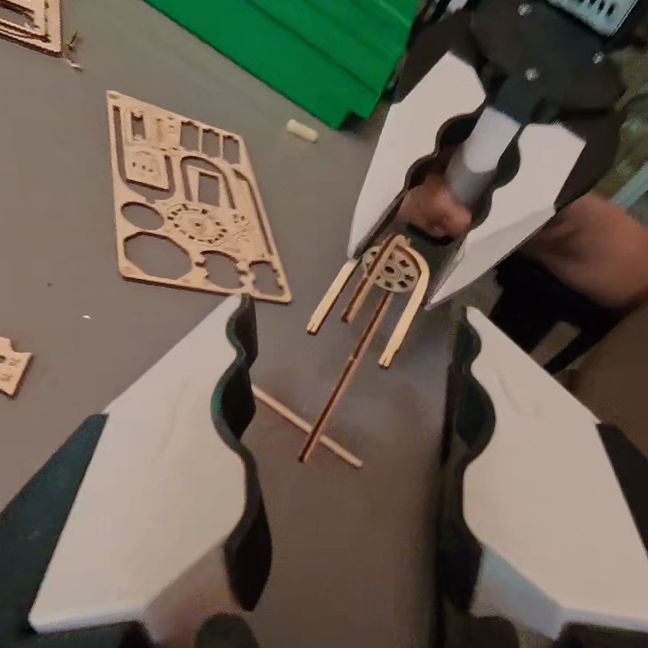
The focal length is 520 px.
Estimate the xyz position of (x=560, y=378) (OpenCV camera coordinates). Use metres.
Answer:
(0.142, 0.033, 0.294)

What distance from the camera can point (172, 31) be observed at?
1.519 ft

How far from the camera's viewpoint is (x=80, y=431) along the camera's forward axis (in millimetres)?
92

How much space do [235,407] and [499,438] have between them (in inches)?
1.85

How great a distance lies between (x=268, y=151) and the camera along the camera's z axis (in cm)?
40.8

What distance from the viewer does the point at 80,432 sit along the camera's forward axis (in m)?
0.091

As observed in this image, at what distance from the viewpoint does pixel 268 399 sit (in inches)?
9.54

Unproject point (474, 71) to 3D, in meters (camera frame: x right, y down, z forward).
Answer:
(0.066, -0.107, 0.223)

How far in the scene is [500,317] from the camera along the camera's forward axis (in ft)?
1.408

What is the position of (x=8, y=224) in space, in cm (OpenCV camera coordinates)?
(-13.7, -4.3, 24.5)

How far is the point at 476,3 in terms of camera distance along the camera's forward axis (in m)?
2.098

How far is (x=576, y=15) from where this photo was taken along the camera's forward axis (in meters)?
0.231

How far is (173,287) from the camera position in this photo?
265 mm
